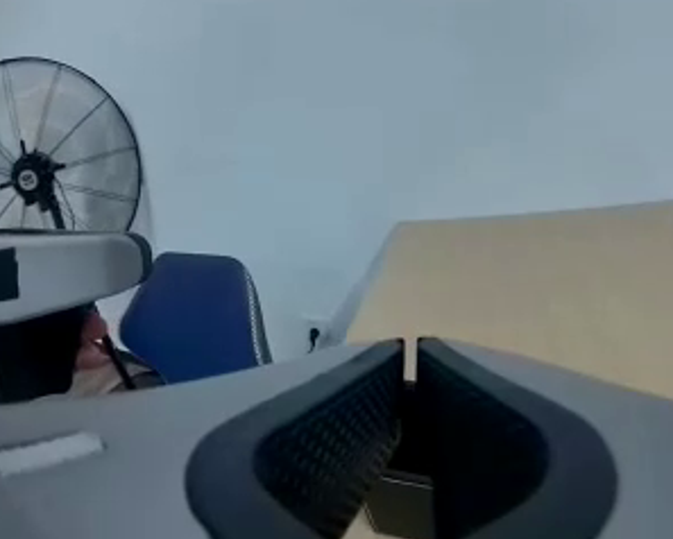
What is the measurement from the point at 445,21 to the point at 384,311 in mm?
687

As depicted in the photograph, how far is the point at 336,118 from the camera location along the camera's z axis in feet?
2.841

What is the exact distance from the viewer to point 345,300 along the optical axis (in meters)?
1.143

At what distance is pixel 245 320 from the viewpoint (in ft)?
2.324

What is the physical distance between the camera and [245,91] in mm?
916

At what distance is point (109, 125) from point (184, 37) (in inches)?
15.87

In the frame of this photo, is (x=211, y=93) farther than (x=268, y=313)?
No

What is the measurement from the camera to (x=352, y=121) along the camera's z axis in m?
0.855

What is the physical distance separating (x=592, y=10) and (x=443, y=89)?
0.440m

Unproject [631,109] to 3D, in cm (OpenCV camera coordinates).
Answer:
(73.1, -36.7, 58.8)

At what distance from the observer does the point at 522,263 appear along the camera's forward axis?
62.1 centimetres

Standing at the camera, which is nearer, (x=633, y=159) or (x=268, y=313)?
(x=633, y=159)

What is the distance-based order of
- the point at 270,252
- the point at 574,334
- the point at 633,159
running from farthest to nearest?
the point at 270,252 > the point at 633,159 > the point at 574,334

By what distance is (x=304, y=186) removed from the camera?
39.26 inches

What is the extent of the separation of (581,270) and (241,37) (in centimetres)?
104.4

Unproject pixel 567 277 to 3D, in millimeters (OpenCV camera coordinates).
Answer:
(410, 34, 539)

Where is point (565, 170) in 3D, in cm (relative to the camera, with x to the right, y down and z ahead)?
(58.6, -23.3, 72.8)

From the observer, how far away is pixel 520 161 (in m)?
0.759

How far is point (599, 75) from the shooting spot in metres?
0.580

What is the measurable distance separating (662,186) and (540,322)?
65.7 cm

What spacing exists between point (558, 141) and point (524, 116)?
11.3 cm

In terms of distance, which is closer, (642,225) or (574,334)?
(574,334)

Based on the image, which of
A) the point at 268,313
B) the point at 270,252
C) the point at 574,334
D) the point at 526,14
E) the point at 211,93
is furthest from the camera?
the point at 268,313
